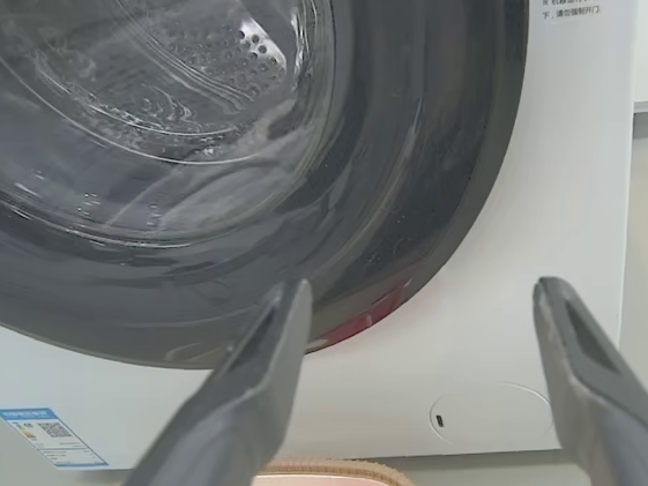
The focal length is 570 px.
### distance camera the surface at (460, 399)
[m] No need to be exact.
0.46 meters

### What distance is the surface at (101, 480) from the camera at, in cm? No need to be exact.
67 centimeters

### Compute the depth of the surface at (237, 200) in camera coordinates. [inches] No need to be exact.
16 inches

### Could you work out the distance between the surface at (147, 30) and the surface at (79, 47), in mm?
50 millimeters

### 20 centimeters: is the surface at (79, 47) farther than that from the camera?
yes

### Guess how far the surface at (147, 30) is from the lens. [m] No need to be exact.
0.40 meters

